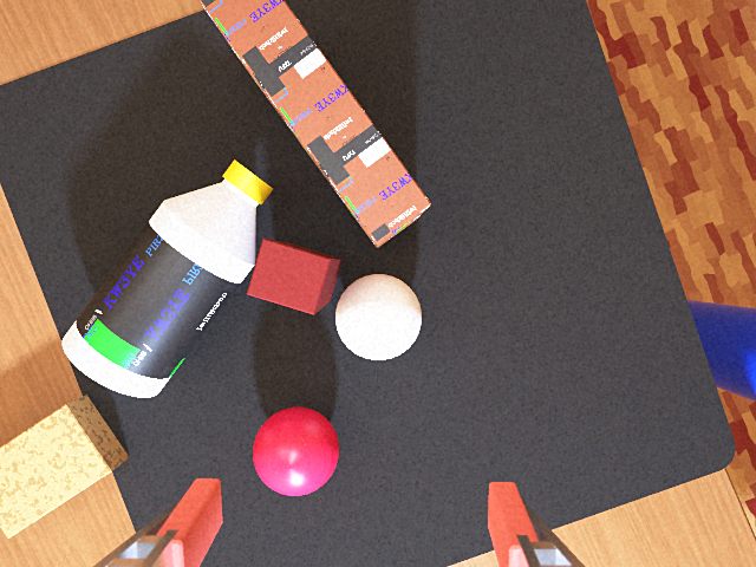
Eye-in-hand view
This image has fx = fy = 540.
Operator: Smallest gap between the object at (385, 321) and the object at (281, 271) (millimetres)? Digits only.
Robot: 7
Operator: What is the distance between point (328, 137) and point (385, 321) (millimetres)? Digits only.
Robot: 116
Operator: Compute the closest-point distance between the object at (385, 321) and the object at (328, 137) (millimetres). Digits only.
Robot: 17
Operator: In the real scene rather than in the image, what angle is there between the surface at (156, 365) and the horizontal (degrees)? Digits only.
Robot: 53
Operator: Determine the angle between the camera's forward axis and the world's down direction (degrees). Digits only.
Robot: 2
